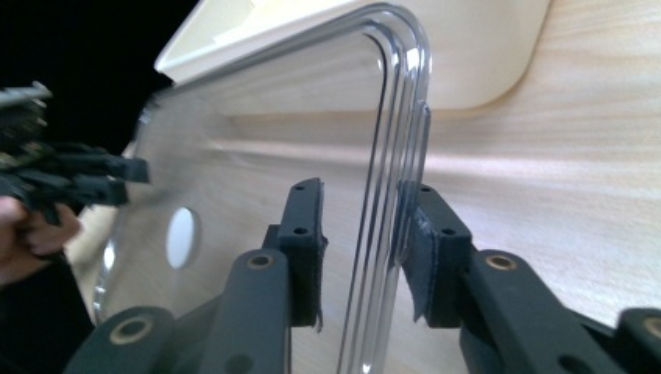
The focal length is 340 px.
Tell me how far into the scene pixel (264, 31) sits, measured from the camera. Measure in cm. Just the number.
16.8
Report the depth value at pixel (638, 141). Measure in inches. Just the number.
4.6
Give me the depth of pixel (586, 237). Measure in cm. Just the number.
11.2
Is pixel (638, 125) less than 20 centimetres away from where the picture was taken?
Yes.
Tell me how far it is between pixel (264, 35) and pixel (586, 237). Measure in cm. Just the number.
16.2
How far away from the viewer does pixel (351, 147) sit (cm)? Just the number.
19.9
